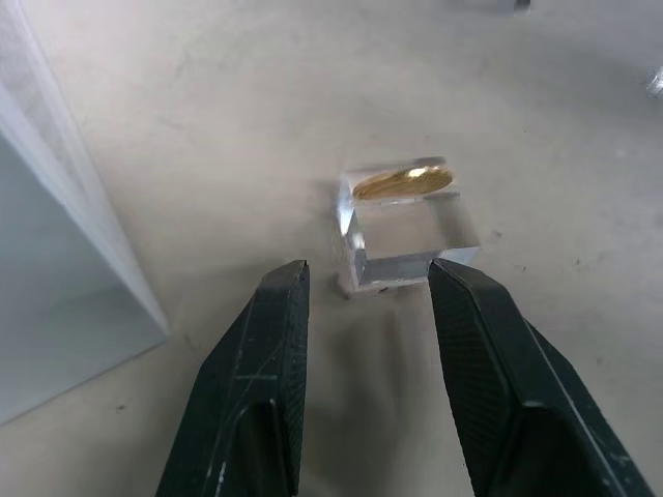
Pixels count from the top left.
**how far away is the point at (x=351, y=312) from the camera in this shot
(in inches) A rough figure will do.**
The depth is 4 inches.

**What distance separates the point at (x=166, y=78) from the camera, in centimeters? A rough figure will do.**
Depth: 14 centimeters.

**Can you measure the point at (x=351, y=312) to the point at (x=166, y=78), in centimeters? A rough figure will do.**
I get 11 centimeters.

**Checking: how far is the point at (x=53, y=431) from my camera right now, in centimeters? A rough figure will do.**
8 centimeters, roughly.

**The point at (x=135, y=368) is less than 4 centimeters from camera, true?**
no

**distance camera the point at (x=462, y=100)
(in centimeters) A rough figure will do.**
About 15 centimeters from the camera.

